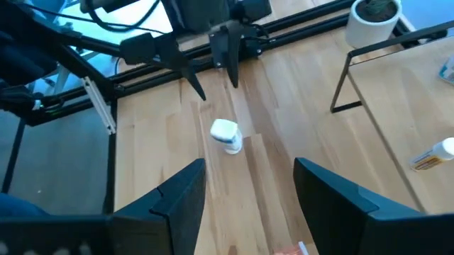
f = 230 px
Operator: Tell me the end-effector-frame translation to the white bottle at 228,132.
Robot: left 0.018 m; down 0.096 m; forward 0.286 m
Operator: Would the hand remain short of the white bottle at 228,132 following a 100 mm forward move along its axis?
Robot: yes
